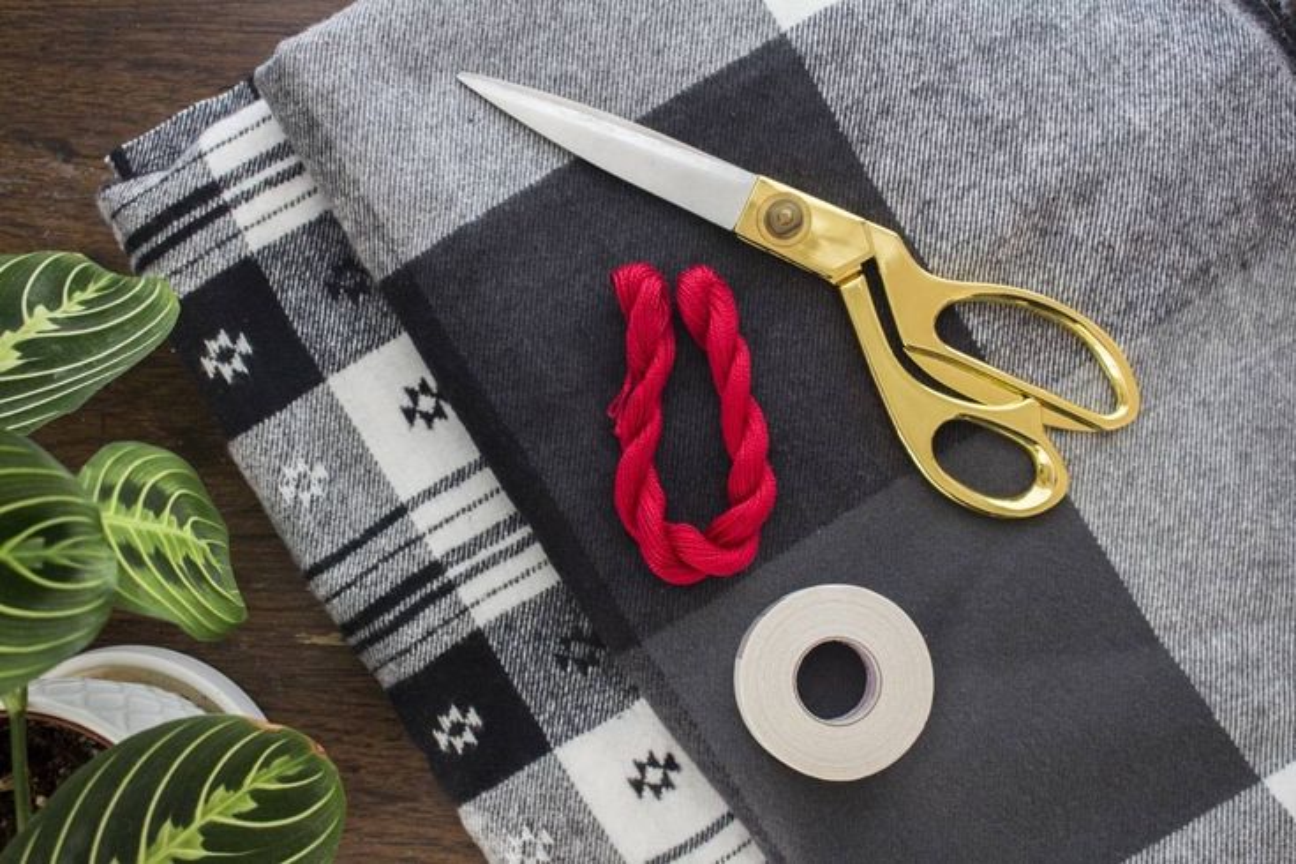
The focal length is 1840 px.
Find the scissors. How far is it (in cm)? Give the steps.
Pixel: (866, 311)
Opposite edges: (464, 73), (1115, 427)
Span in the image = √((1115 - 464)² + (427 - 73)²) = 741 px
Real span ≈ 23.5 cm
Distance from the camera = focal length × real span / span in the image = 1840 × 23.5 / 741 = 58.4 cm
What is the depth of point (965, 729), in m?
0.586
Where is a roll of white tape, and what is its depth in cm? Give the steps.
Pixel: (880, 697)
Opposite edges: (743, 642), (926, 722)
Span in the image = √((926 - 743)² + (722 - 642)²) = 200 px
Real span ≈ 6.3 cm
Distance from the camera = focal length × real span / span in the image = 1840 × 6.3 / 200 = 58.0 cm
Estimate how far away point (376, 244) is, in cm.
59.5
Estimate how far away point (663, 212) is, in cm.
59.1
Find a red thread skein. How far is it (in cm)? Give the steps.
Pixel: (644, 425)
Opposite edges: (651, 267), (704, 577)
Span in the image = √((704 - 651)² + (577 - 267)²) = 314 px
Real span ≈ 9.9 cm
Distance from the camera = focal length × real span / span in the image = 1840 × 9.9 / 314 = 58.0 cm
